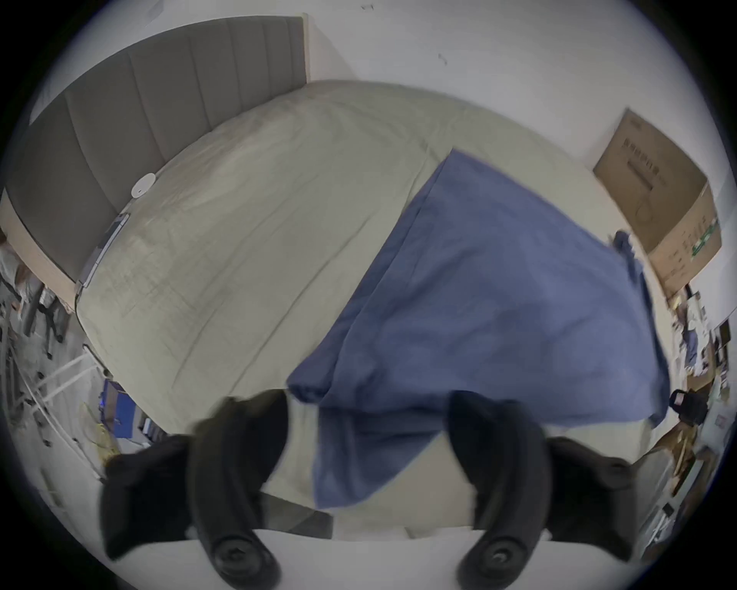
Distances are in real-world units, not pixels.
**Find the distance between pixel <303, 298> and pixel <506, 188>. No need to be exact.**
~33 cm

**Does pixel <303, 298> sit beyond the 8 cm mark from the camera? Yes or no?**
Yes

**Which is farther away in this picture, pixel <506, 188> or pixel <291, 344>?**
Looks like pixel <506, 188>.

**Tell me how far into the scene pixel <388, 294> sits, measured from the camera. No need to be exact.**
The camera is 17 cm from pixel <388, 294>.

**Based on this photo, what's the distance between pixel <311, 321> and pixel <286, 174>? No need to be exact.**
They're about 21 cm apart.

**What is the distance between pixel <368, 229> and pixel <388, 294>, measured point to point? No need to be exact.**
roughly 7 cm

